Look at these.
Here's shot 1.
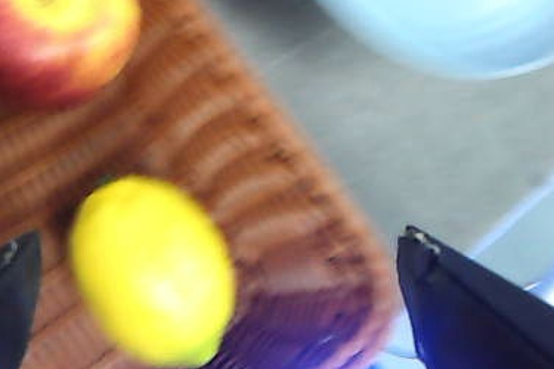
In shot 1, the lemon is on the left.
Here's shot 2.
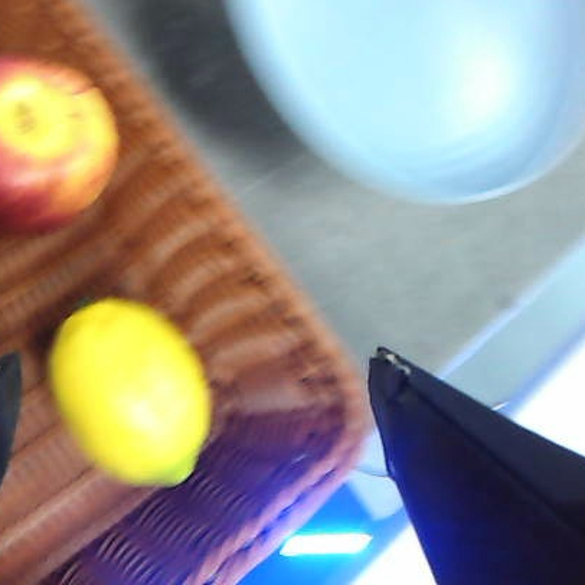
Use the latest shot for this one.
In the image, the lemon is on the left.
